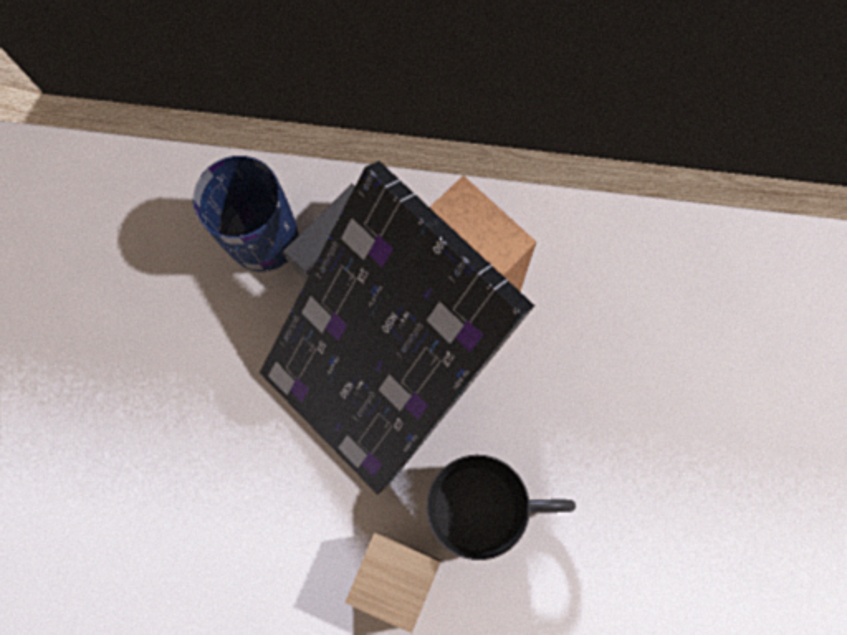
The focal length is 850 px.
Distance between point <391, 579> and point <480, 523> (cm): 10 centimetres
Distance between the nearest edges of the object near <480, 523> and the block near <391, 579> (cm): 1 centimetre
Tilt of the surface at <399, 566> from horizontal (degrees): 0°
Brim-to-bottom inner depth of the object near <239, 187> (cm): 9 centimetres
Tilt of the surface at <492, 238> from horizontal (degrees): 0°
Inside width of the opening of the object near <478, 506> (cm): 7 centimetres
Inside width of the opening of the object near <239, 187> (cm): 7 centimetres
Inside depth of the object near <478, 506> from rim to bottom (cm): 7 centimetres
